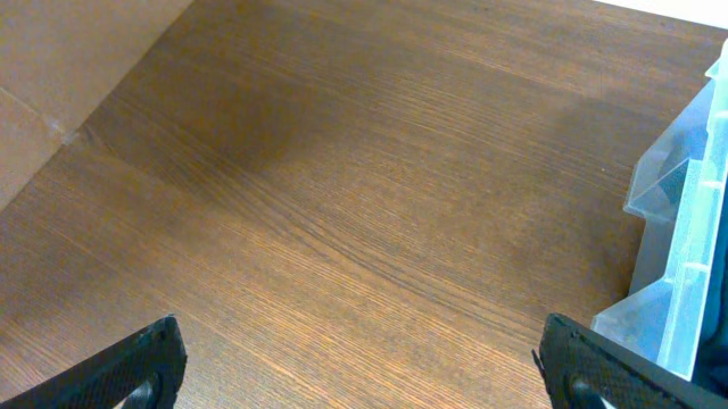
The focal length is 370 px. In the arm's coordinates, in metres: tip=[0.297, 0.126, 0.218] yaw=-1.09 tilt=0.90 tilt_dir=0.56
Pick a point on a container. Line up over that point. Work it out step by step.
Container: at (688, 210)
Going straight down, the gripper lands at: (390, 364)
Error right in the image ~ 0.169 m
Error up in the image ~ 0.074 m
Image right, in the arm's axes = (cos(yaw), sin(yaw)) = (cos(-1.09), sin(-1.09)) = (0.462, -0.887)
Image up, in the arm's axes = (-sin(yaw), cos(yaw)) = (0.887, 0.462)
Move = error right * image right + error up * image up = 0.169 * (0.462, -0.887) + 0.074 * (0.887, 0.462) = (0.144, -0.116) m
Target = tip + move = (0.297, 0.126) + (0.144, -0.116) = (0.441, 0.010) m
Distance to move = sqrt(0.144**2 + (-0.116)**2) = 0.185 m
Lined up before moving (within 0.02 m)? 0.185 >= 0.02, so no
